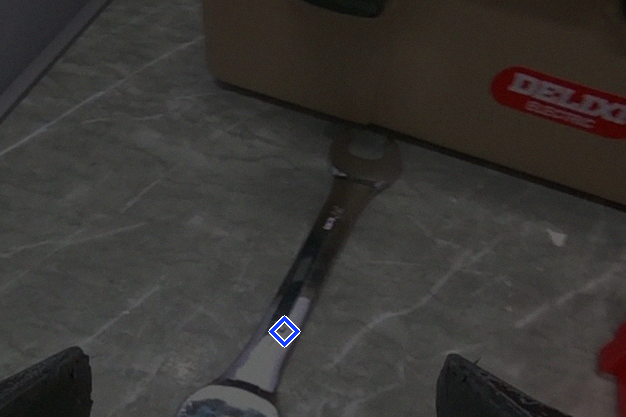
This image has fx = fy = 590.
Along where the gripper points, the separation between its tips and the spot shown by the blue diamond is 3.4 in.
